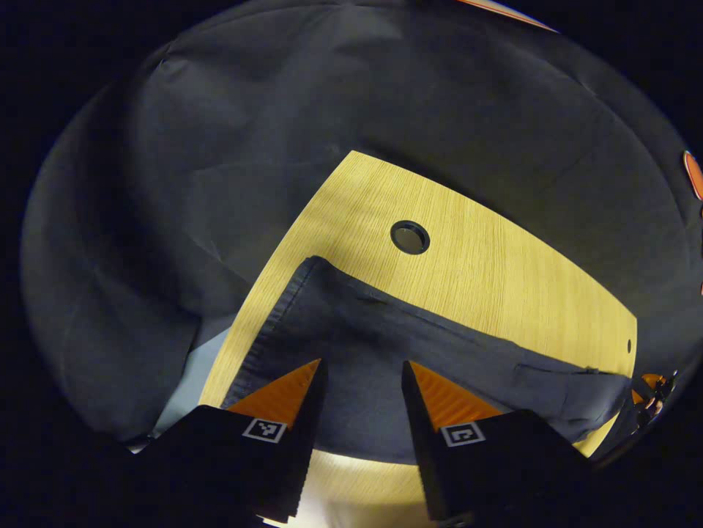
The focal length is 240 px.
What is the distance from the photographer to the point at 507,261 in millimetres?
318

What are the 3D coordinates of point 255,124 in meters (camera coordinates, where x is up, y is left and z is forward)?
(0.280, 0.176, 0.320)

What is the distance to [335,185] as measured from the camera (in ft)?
1.069

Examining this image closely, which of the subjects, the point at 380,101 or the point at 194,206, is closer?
the point at 380,101

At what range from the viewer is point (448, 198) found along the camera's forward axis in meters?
0.357

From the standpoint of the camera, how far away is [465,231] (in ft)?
1.079

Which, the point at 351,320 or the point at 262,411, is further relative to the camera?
the point at 351,320

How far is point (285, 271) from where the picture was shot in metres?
0.249

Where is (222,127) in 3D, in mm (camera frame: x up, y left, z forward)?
(276, 238, 305)

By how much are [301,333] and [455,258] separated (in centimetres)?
22.6

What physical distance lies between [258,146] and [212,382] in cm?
43.1

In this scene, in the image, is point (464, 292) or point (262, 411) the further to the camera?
point (464, 292)

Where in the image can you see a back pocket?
[559,385]

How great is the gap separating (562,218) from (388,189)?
0.318m

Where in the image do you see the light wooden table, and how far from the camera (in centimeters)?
(486, 271), 30.0 centimeters

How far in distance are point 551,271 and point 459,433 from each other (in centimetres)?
44.4

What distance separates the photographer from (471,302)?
271 mm

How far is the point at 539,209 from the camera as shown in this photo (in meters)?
0.296

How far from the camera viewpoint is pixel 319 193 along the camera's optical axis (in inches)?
12.34
